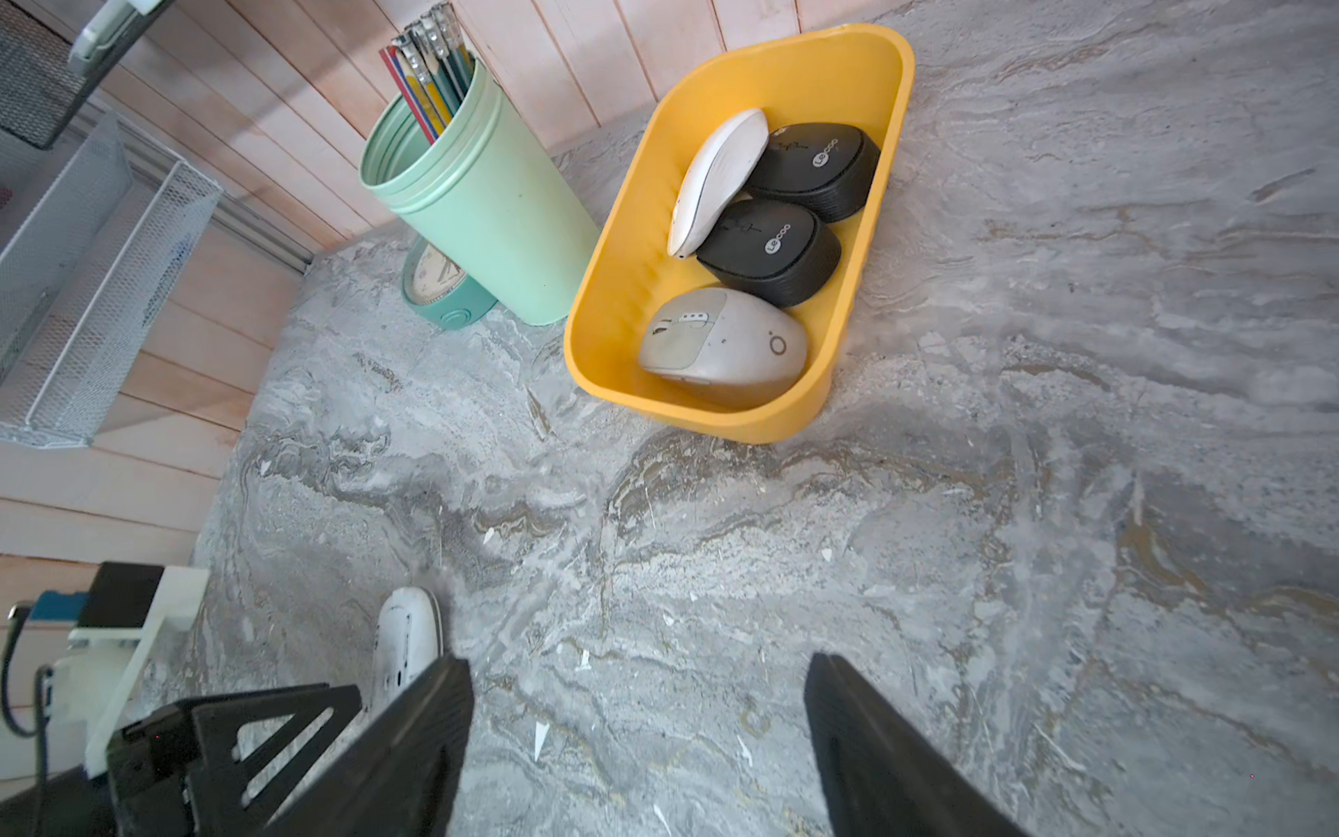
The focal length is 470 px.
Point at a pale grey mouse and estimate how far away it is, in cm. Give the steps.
Location: (724, 344)
Endpoints: (714, 385), (740, 291)
Span in the image = sqrt((740 - 714)^2 + (385 - 291)^2) = 98 px
Actual span ≈ 5.8 cm
Depth = focal length * actual span / span in the image = 470 * 5.8 / 98 = 27.8 cm
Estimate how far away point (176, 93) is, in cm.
53.3
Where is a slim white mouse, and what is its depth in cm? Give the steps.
Location: (713, 182)
Endpoints: (690, 166), (735, 195)
Span in the image = sqrt((735 - 690)^2 + (195 - 166)^2) = 54 px
Actual span ≈ 3.7 cm
Depth = focal length * actual span / span in the image = 470 * 3.7 / 54 = 32.2 cm
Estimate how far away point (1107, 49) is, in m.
0.270
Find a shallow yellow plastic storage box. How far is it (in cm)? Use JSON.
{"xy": [768, 427], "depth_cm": 23.6}
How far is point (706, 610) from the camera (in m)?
0.263
